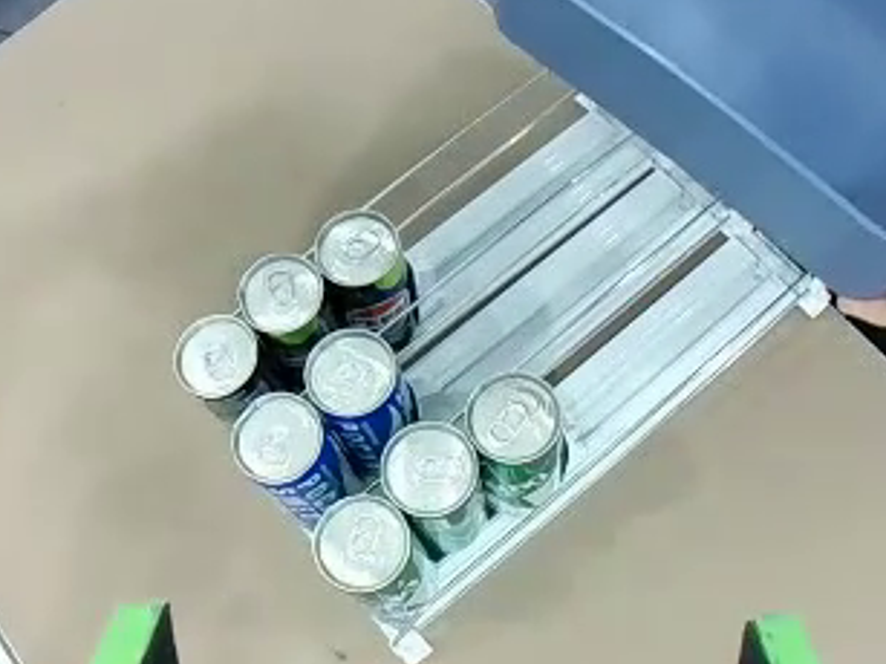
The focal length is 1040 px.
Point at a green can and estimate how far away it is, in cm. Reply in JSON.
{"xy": [515, 414], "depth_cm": 55.0}
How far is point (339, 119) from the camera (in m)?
0.802
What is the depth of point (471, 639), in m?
0.646
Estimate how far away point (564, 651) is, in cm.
63.6
